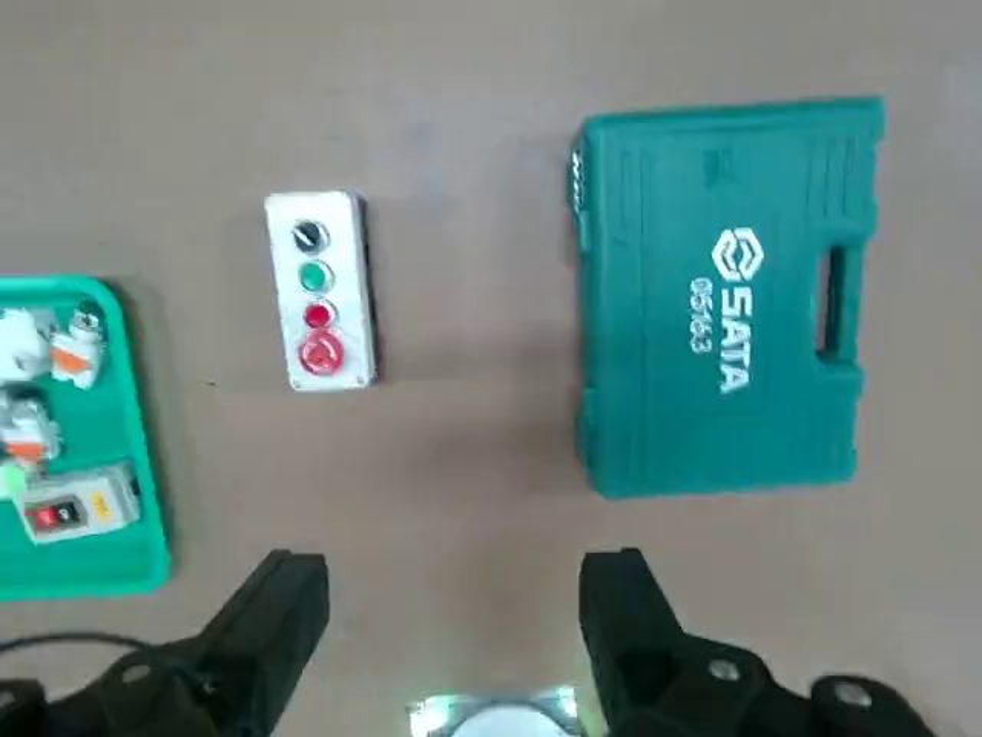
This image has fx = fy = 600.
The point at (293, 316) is 0.069 meters above the table.
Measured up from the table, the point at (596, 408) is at 0.068 meters.
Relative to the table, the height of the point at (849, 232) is 0.068 meters.
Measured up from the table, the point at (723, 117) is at 0.067 meters.
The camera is 0.586 meters above the table.
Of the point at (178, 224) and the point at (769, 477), the point at (769, 477) is higher.
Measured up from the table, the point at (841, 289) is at 0.045 meters.
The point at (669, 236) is 0.071 meters above the table.
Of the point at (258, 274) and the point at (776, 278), the point at (258, 274) is lower.
